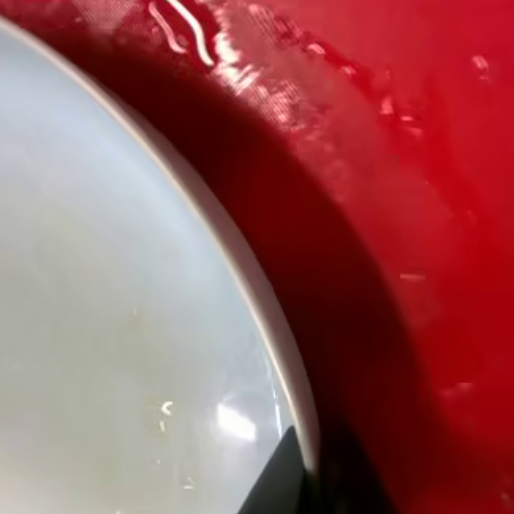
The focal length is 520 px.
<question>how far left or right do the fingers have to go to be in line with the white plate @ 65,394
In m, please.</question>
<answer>Left: 0.057 m</answer>
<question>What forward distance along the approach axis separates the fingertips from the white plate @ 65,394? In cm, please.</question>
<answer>Around 2.0 cm</answer>
